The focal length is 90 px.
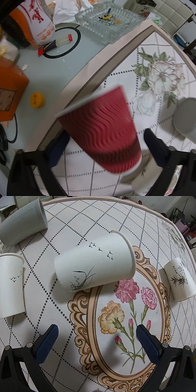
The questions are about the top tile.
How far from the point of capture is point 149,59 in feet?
0.545

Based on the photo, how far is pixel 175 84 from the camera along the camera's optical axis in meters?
0.161

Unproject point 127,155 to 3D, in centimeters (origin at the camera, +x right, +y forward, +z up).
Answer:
(3.0, 8.1, -6.0)

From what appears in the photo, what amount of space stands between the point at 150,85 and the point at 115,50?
96 mm

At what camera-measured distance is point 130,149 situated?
82 millimetres

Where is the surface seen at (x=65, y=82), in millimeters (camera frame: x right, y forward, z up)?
(-60, 163, 29)

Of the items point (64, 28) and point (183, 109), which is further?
point (64, 28)

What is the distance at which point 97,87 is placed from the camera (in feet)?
0.521

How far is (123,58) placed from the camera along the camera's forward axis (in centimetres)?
16.5

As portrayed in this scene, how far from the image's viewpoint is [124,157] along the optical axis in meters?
0.080

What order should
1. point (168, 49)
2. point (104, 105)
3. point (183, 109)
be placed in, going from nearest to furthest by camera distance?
point (104, 105), point (183, 109), point (168, 49)

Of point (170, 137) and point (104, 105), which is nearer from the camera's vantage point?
point (104, 105)

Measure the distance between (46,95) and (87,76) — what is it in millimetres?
88

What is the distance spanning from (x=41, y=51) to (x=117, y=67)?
0.167m

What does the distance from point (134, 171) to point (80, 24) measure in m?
0.363

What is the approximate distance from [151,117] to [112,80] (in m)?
0.103

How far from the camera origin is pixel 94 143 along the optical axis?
0.253ft

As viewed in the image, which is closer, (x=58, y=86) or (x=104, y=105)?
(x=104, y=105)

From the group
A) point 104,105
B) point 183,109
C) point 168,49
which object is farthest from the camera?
point 168,49

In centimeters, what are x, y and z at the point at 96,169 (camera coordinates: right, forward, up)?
(-0.7, 14.4, -14.2)

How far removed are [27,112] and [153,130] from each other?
0.874ft

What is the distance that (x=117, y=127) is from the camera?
0.253 feet

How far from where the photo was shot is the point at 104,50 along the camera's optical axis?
0.165 meters
